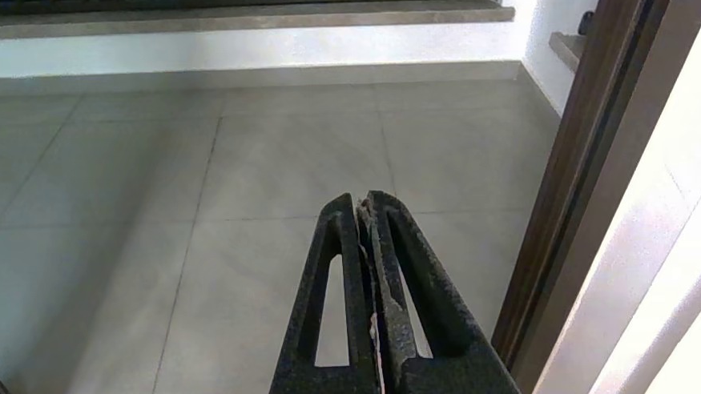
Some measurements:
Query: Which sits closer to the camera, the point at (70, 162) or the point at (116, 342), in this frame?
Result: point at (116, 342)
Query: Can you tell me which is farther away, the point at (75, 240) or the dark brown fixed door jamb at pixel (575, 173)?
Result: point at (75, 240)
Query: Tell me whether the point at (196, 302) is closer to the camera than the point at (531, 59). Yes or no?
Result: yes
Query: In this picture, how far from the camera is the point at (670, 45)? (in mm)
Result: 461
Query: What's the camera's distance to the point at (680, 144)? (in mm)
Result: 492
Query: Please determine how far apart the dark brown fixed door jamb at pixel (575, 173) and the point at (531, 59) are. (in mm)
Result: 1514
